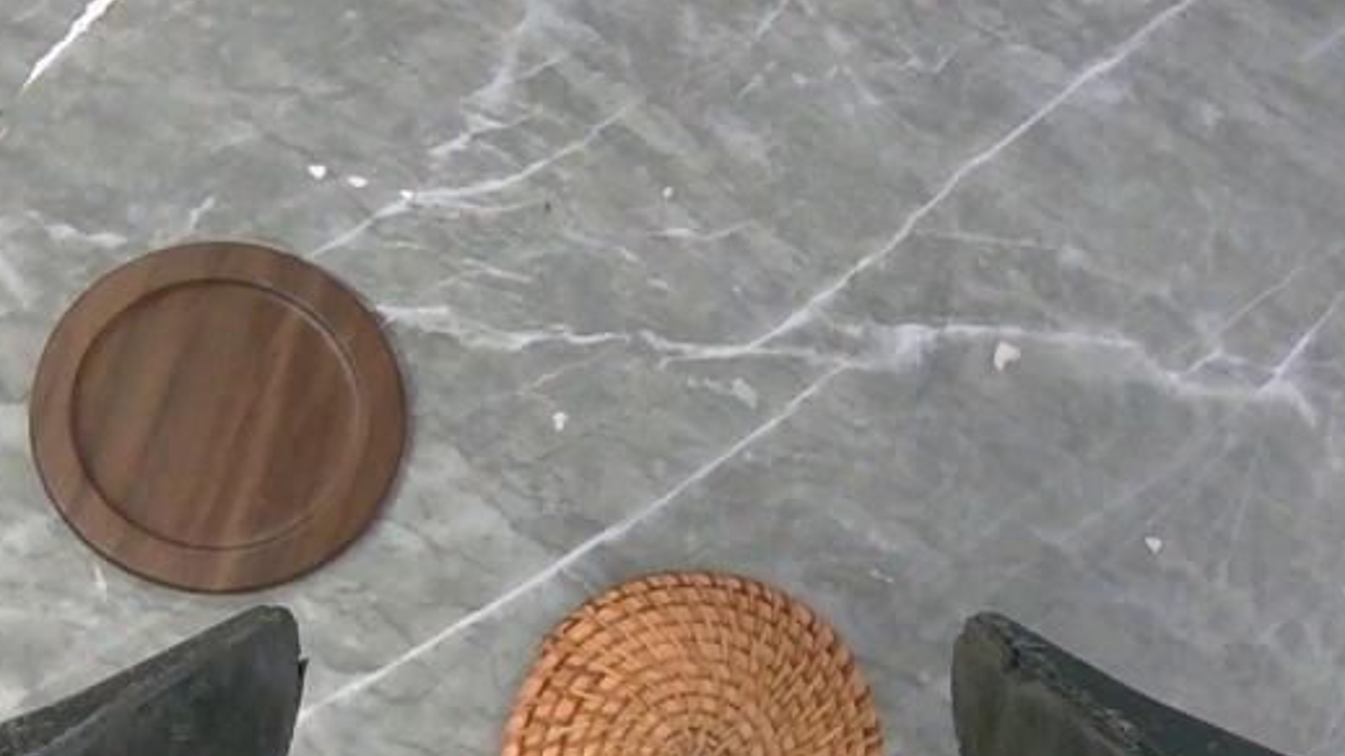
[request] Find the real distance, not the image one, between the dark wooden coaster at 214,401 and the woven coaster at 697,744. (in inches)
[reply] 6.1in.
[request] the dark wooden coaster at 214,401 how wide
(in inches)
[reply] 3.6in.
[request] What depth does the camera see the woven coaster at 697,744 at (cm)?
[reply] 30.5cm.
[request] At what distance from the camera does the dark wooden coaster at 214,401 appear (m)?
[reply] 0.284m.
